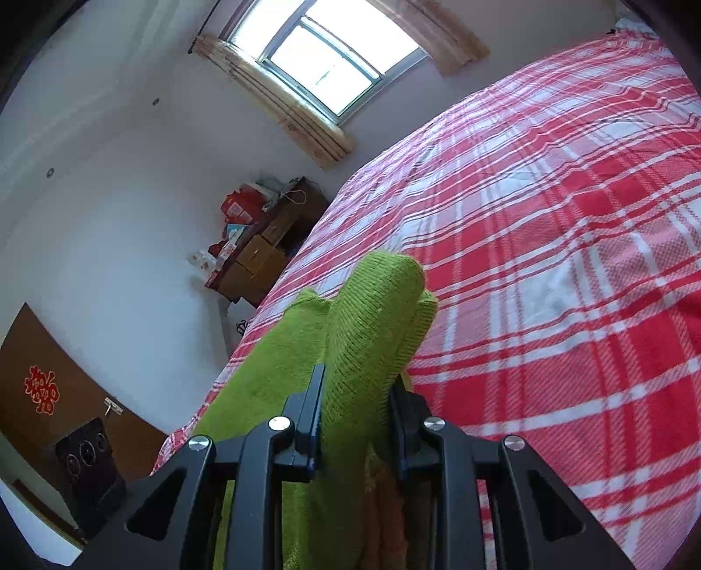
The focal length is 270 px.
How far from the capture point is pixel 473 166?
0.336 m

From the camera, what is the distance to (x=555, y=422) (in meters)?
0.091

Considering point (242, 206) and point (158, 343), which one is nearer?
point (158, 343)

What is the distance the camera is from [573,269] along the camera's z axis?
0.130 metres

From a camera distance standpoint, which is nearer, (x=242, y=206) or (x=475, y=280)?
(x=475, y=280)

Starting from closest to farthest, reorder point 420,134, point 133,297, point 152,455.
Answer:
point 420,134 → point 152,455 → point 133,297

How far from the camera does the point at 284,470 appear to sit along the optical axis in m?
0.066

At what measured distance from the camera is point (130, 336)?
4.808 ft

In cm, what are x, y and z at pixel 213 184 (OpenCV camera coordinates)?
(-135.0, -113.1, 217.9)

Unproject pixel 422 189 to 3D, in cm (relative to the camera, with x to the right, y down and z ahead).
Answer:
(11.7, -18.9, 41.8)

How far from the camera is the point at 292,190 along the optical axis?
2.104 m

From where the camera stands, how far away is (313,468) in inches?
2.66

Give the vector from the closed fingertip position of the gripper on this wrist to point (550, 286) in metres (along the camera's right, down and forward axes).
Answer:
(0.126, -0.046, 0.010)

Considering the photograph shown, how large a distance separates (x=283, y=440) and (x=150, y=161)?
112.54 inches

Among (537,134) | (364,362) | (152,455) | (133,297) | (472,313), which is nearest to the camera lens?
(364,362)

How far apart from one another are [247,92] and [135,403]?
2.569 m

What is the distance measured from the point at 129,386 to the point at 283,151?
90.55 inches

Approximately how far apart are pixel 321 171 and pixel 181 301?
5.240 ft

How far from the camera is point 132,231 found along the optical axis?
1595 millimetres

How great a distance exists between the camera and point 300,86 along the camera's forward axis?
5.298 ft

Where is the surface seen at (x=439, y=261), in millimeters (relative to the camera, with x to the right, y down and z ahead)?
(84, -39, 252)

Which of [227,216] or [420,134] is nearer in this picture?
[420,134]

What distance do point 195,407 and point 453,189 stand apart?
2.122 metres

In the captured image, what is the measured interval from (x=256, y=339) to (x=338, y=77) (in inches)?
80.42

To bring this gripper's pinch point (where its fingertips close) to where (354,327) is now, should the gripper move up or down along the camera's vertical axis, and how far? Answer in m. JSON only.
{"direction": "up", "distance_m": 0.027}

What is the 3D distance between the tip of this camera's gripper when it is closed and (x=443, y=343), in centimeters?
8.3

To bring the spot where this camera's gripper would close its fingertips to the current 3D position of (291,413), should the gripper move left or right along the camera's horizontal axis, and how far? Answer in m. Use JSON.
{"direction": "left", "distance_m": 0.022}
